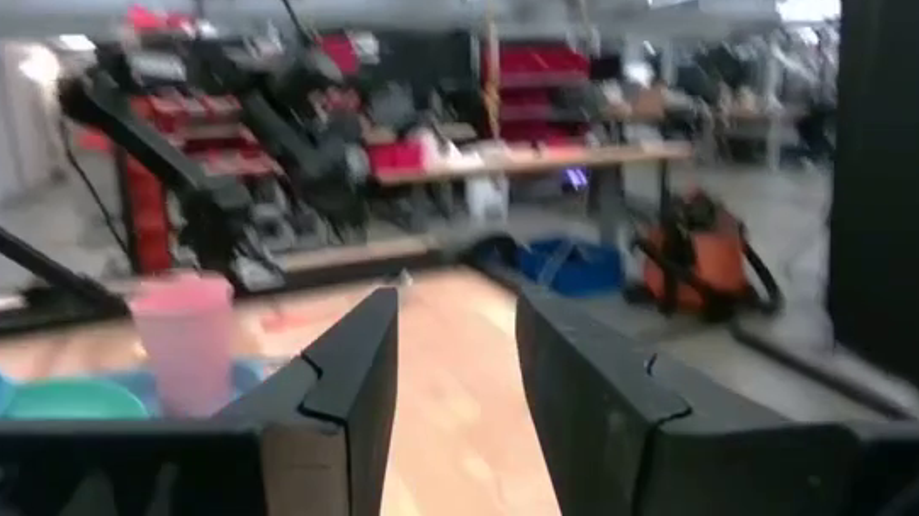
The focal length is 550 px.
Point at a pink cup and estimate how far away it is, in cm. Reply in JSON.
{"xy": [182, 304], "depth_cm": 47.7}
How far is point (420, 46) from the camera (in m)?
4.183
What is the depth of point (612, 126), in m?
3.794
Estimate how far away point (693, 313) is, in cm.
252.4
